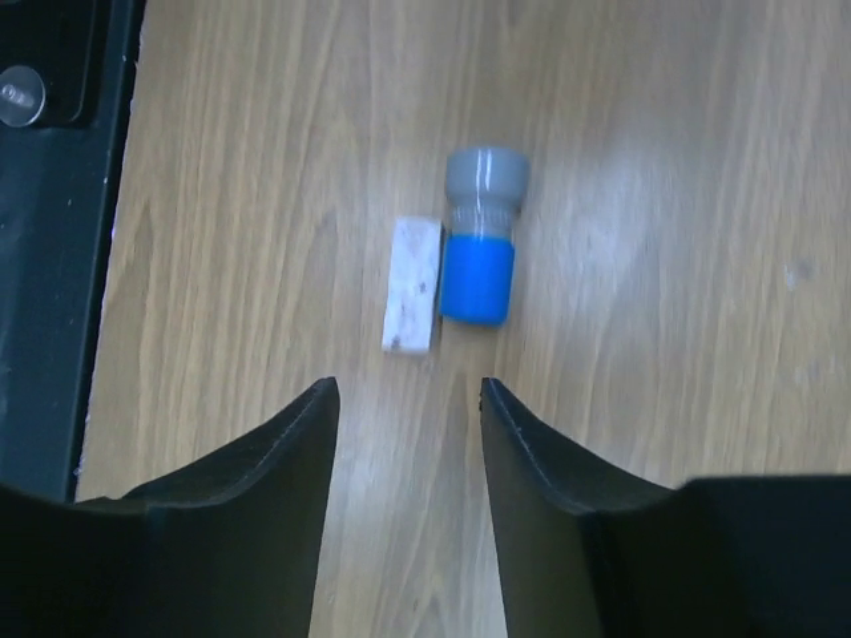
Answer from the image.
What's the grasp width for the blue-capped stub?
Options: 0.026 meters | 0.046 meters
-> 0.026 meters
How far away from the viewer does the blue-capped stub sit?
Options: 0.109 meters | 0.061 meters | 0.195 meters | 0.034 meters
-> 0.195 meters
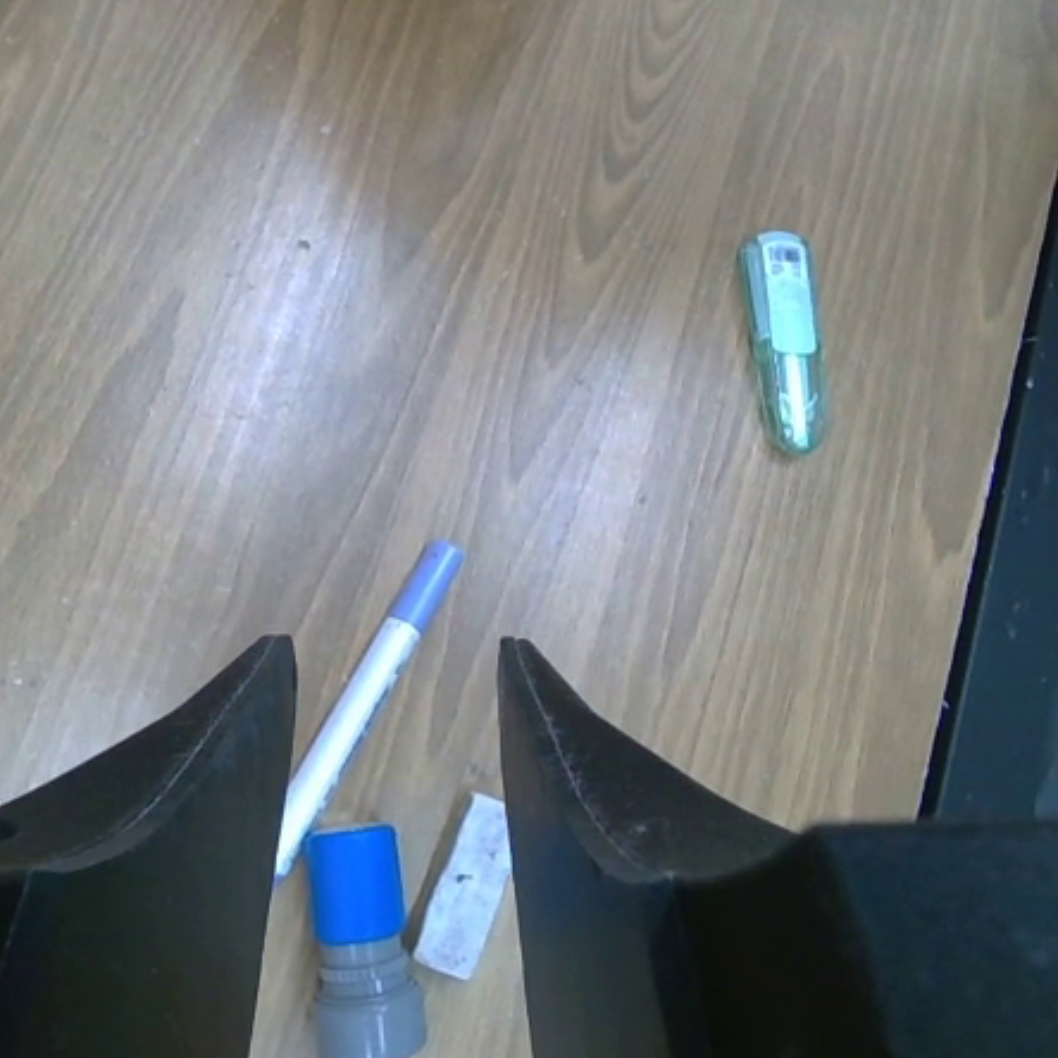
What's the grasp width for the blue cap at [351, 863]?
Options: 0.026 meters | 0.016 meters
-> 0.026 meters
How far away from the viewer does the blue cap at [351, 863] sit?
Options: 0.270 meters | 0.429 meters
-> 0.270 meters
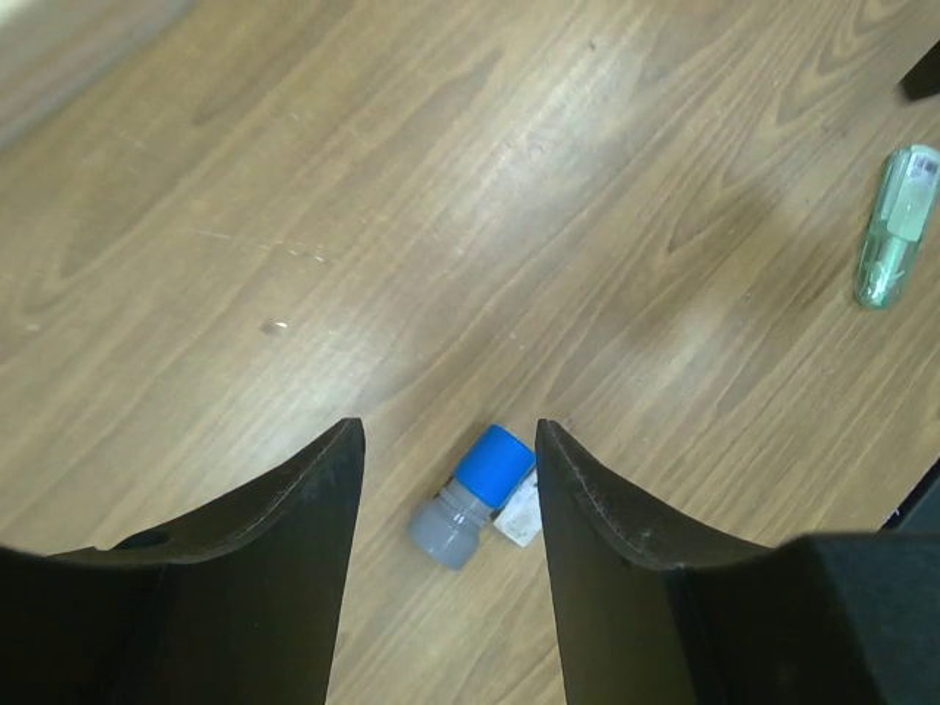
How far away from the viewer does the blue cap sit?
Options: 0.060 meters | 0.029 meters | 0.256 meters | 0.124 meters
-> 0.256 meters
